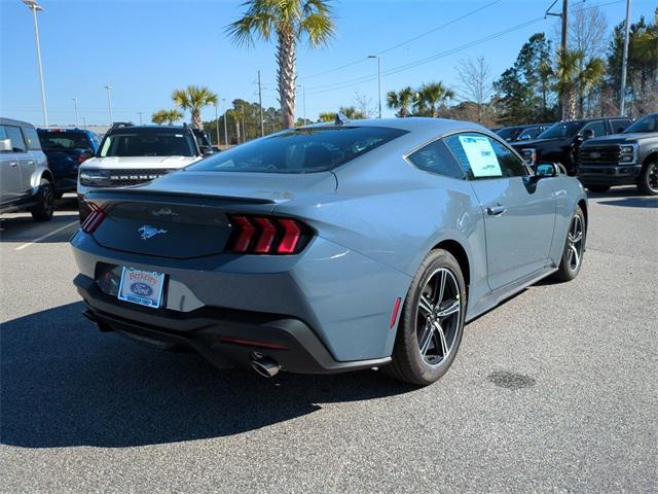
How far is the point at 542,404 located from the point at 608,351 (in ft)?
3.44

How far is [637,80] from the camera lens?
1905 inches

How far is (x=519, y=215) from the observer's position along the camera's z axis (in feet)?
13.7

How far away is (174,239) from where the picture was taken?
272 cm

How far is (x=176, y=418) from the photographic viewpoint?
292 centimetres

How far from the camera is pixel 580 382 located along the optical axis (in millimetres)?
3285

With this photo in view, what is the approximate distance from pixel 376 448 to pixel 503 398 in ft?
2.91

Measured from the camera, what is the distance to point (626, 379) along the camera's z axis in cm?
332

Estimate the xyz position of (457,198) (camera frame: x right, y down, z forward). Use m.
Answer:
(0.78, -0.30, 3.41)

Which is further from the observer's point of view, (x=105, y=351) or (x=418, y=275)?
(x=105, y=351)

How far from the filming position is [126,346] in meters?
3.94

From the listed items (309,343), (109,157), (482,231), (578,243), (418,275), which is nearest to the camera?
(309,343)

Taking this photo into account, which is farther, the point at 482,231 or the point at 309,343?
the point at 482,231

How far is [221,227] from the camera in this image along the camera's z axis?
8.54 ft

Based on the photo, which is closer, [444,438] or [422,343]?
[444,438]

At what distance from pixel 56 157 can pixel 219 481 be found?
12.1 meters

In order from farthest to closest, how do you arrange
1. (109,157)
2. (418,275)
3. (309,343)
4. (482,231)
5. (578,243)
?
(109,157) → (578,243) → (482,231) → (418,275) → (309,343)

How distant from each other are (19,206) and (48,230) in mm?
613

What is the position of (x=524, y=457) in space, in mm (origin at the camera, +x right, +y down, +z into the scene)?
(883, 948, 2514)

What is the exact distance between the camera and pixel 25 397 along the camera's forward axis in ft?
10.4

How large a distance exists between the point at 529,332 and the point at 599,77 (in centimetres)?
3118

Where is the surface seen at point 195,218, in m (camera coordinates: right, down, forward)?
(-0.64, -0.14, 2.66)

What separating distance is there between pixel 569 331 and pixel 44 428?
11.5 ft
